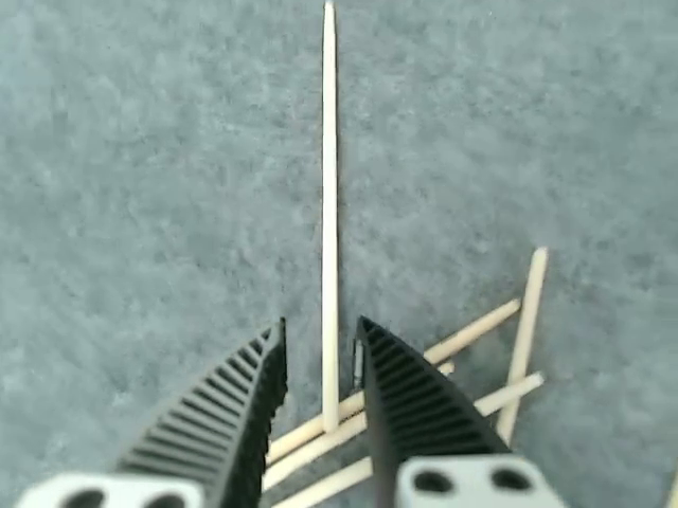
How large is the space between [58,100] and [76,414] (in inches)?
4.21

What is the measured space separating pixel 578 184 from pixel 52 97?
192 mm

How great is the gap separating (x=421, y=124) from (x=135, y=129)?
0.103 metres

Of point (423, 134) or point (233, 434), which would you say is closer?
point (233, 434)

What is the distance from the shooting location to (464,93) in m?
0.187

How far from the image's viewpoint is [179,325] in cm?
16.0

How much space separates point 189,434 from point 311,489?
0.239ft

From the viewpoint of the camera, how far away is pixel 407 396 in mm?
96

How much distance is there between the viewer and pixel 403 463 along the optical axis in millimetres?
81

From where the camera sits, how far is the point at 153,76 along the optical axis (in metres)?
0.176

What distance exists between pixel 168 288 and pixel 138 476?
9.1 cm

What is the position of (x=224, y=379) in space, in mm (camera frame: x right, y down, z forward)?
(-23, 27, 102)

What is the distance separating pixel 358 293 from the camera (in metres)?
0.166

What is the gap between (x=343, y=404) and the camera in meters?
0.152

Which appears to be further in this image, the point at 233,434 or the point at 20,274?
the point at 20,274

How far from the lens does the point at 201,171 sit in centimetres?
17.0

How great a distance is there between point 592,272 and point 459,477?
0.128 m

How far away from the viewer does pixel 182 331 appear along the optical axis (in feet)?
0.523

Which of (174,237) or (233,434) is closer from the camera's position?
(233,434)

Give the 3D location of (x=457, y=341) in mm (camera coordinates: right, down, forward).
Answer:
(41, 30, 159)

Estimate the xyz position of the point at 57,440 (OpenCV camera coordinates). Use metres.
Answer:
(-0.085, 0.059, 0.151)
